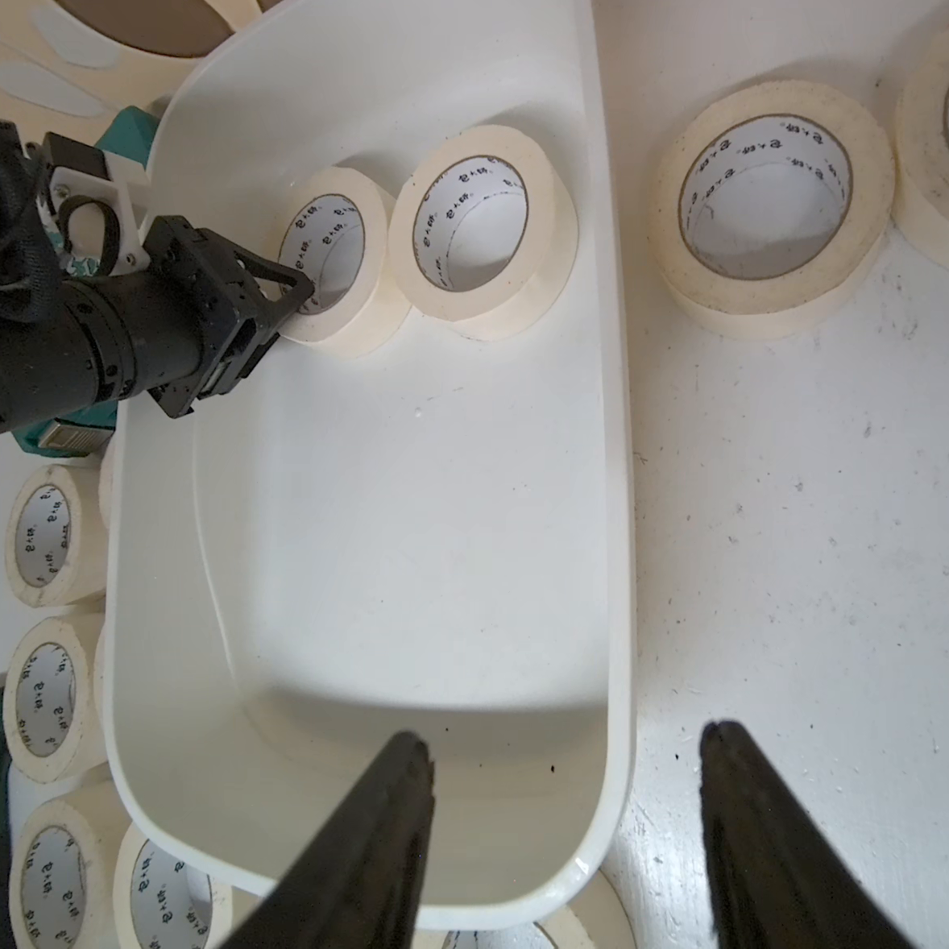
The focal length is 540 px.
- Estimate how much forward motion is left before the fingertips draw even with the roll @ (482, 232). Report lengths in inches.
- The forward offset of the roll @ (482, 232) from the gripper's fingertips along the approach axis is 12.9in.
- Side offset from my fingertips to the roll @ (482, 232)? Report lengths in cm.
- With respect to the gripper tips, the lateral displacement of the roll @ (482, 232) is 5.0cm left.
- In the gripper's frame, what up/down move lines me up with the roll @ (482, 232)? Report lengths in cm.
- For the arm to point straight at the roll @ (482, 232), its up/down shift in the tool frame is 5.1cm up.
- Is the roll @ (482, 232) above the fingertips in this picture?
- Yes.
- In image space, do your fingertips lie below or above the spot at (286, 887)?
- In the photo, the fingertips are above the spot at (286, 887).
